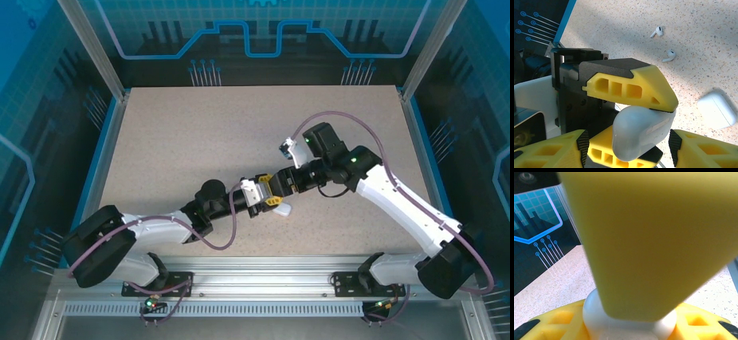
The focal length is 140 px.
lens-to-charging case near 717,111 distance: 8.9 in
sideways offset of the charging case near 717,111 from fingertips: 5.9 in to the right
